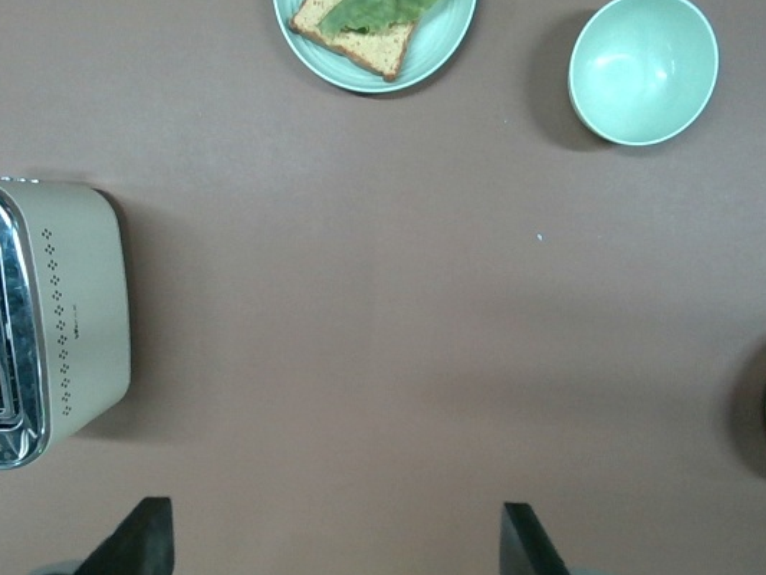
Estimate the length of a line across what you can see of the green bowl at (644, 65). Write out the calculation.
Actual size ≈ 13.4 cm
Opposite edges: (569, 67), (717, 67)
Apparent size = 717 − 569 = 148 px
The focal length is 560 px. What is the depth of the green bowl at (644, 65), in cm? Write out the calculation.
Distance = focal length × actual size / apparent size = 560 × 13.4 / 148 = 50.7 cm
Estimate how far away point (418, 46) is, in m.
0.560
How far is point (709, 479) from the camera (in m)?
0.635
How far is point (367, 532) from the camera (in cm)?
66.7
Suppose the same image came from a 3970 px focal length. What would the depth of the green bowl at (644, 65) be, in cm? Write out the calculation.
Distance = focal length × actual size / apparent size = 3970 × 13.4 / 148 = 359.4 cm
